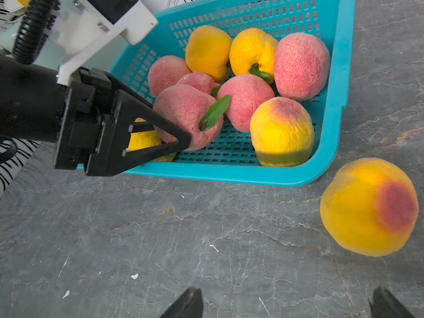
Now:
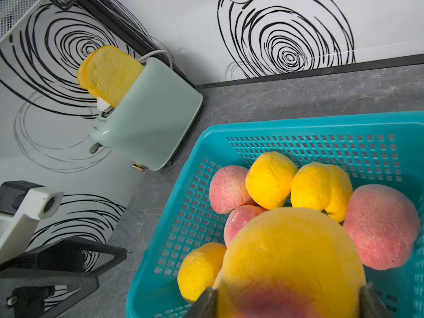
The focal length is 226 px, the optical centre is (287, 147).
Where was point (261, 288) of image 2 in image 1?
moved
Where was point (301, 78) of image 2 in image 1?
hidden
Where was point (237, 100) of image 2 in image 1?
hidden
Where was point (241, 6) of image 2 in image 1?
out of view
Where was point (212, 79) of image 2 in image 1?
hidden
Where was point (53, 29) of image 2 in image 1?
out of view
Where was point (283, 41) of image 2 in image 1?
out of view
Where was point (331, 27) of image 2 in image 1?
out of view
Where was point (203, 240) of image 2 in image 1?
hidden
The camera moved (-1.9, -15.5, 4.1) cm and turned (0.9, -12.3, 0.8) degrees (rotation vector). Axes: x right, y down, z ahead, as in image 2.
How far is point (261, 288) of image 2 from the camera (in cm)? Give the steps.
In image 1: it moved, so can't triangulate
Depth by eye ≈ 8.1 cm
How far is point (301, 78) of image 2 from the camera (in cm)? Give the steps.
In image 1: hidden, so can't triangulate
Depth by eye ≈ 48.9 cm
